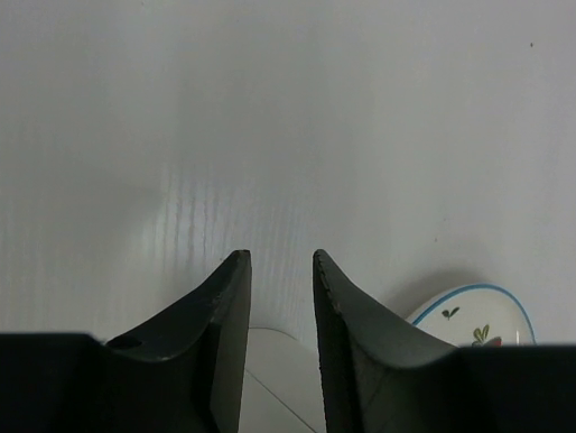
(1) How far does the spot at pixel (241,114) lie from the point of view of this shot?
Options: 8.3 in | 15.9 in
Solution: 8.3 in
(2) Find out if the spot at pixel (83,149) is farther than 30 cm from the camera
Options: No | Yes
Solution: No
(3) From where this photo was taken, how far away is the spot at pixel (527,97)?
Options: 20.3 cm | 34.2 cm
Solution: 34.2 cm
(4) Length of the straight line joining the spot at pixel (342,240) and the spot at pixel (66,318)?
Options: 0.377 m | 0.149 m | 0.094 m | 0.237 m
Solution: 0.149 m
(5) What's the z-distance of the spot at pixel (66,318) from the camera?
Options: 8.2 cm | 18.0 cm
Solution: 18.0 cm
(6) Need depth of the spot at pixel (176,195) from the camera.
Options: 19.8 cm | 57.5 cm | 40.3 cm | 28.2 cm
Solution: 19.8 cm
